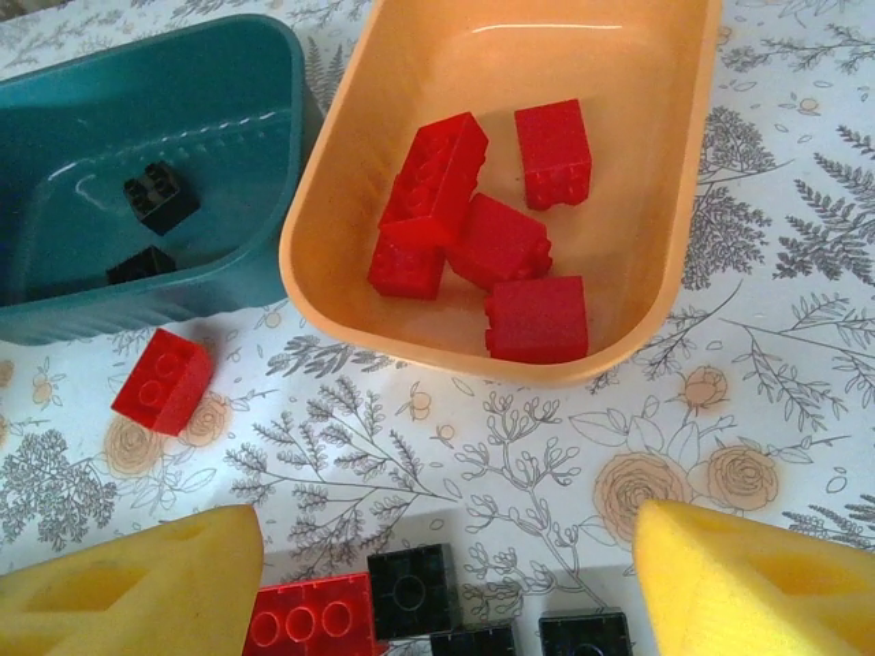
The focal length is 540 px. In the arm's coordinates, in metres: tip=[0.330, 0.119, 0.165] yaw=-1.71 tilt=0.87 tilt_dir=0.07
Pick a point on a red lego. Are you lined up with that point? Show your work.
Red lego: pixel (166, 386)
Where the gripper would land if lowered straight down: (530, 545)
Offset right in the image ≈ -0.175 m
Offset up in the image ≈ 0.077 m
Image right, in the arm's axes = (cos(yaw), sin(yaw)) = (cos(-1.71), sin(-1.71)) = (-0.139, -0.990)
Image up, in the arm's axes = (-sin(yaw), cos(yaw)) = (0.990, -0.139)
Move = offset right × image right + offset up × image up = -0.175 × (-0.139, -0.990) + 0.077 × (0.990, -0.139) = (0.101, 0.163) m
Goal = tip + move = (0.330, 0.119) + (0.101, 0.163) = (0.431, 0.282) m
Distance to move = √(0.101² + 0.163²) = 0.192 m
Lined up (within 0.02 m)? 0.192 ≥ 0.02, so no
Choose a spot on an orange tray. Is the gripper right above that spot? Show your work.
Orange tray: pixel (432, 60)
Where the gripper would land if lowered straight down: (530, 545)
Offset right in the image ≈ -0.034 m
Offset up in the image ≈ 0.270 m
Image right, in the arm's axes = (cos(yaw), sin(yaw)) = (cos(-1.71), sin(-1.71)) = (-0.139, -0.990)
Image up, in the arm's axes = (-sin(yaw), cos(yaw)) = (0.990, -0.139)
Move = offset right × image right + offset up × image up = -0.034 × (-0.139, -0.990) + 0.270 × (0.990, -0.139) = (0.272, -0.004) m
Goal = tip + move = (0.330, 0.119) + (0.272, -0.004) = (0.602, 0.115) m
Distance to move = √(0.272² + (-0.004)²) = 0.272 m
Lined up (within 0.02 m)? 0.272 ≥ 0.02, so no
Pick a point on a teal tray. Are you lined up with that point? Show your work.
Teal tray: pixel (211, 99)
Where the gripper would land if lowered straight down: (530, 545)
Offset right in the image ≈ -0.174 m
Offset up in the image ≈ 0.262 m
Image right, in the arm's axes = (cos(yaw), sin(yaw)) = (cos(-1.71), sin(-1.71)) = (-0.139, -0.990)
Image up, in the arm's axes = (-sin(yaw), cos(yaw)) = (0.990, -0.139)
Move = offset right × image right + offset up × image up = -0.174 × (-0.139, -0.990) + 0.262 × (0.990, -0.139) = (0.284, 0.136) m
Goal = tip + move = (0.330, 0.119) + (0.284, 0.136) = (0.614, 0.255) m
Distance to move = √(0.284² + 0.136²) = 0.315 m
Lined up (within 0.02 m)? 0.315 ≥ 0.02, so no
